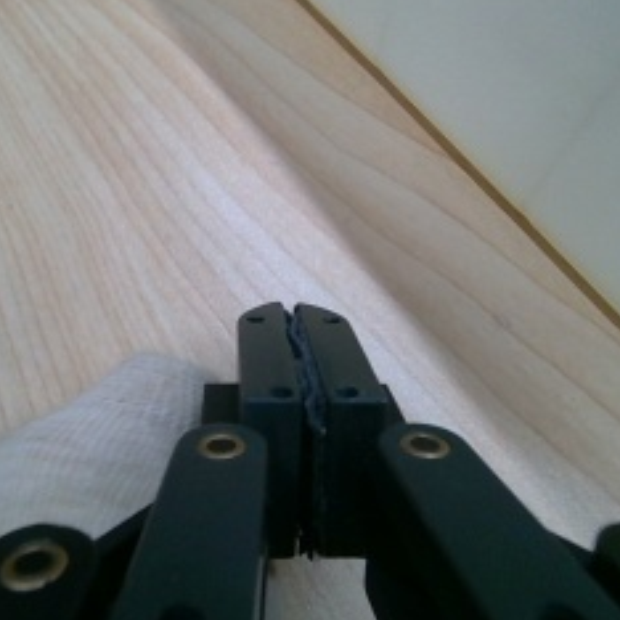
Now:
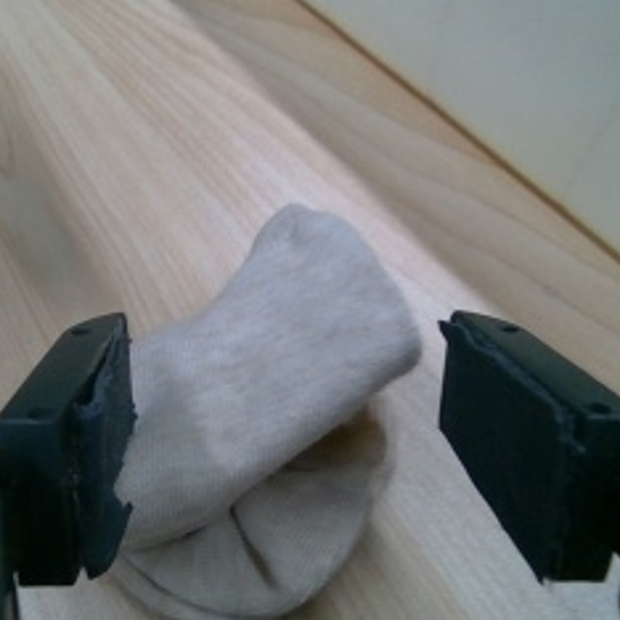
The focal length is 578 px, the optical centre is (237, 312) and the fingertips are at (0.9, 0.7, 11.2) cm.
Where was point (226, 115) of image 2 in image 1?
[124, 58]
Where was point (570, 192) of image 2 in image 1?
[535, 199]
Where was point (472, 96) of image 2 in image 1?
[428, 67]
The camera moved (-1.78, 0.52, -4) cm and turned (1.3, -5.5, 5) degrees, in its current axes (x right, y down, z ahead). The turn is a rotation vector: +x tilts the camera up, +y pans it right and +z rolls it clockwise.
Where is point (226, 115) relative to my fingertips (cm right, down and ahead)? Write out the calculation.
Same point in image 1: (124, 58)
Lens distortion: small
Corrected for the turn = (124, 58) rotated by (-1.3, 5.5, -5) degrees = (161, 85)
Parallax in x = 161 − 226 = -65 px
Pixels from centre = 161 − 237 = -76 px
Depth = (focal length × move right − pixels from centre × move ahead) / parallax = (578 × (-1.78) − (-76) × (-4)) / (-65) = (-1028.84 − 304) / (-65) = -1332.84 / (-65) = 20.5 cm
Right of the camera = (x − centre x) × depth / focal length = (226 − 237) × 20.5 / 578 = -0.4 cm
Down from the camera = (y − centre y) × depth / focal length = (115 − 312) × 20.5 / 578 = -7.0 cm
From the fingertips = (right, down, depth) − fingertips = (-0.4, -7.0, 20.5) − (0.9, 0.7, 11.2) = (-1.3, -7.7, 9.3) cm
Between the fingers? no
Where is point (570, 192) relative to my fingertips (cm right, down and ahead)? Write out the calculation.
Same point in image 1: (535, 199)
Lens distortion: small
Corrected for the turn = (535, 199) rotated by (-1.3, 5.5, -5) degrees = (596, 177)
Parallax in x = 596 − 570 = 26 px
Pixels from centre = 596 − 237 = 359 px
Depth = (focal length × move right − pixels from centre × move ahead) / parallax = (578 × (-1.78) − 359 × (-4)) / 26 = (-1028.84 − (-1436)) / 26 = 407.16 / 26 = 15.7 cm
Right of the camera = (x − centre x) × depth / focal length = (570 − 237) × 15.7 / 578 = 9.0 cm
Down from the camera = (y − centre y) × depth / focal length = (192 − 312) × 15.7 / 578 = -3.3 cm
From the fingertips = (right, down, depth) − fingertips = (9.0, -3.3, 15.7) − (0.9, 0.7, 11.2) = (8.1, -4.0, 4.5) cm
Between the fingers? no
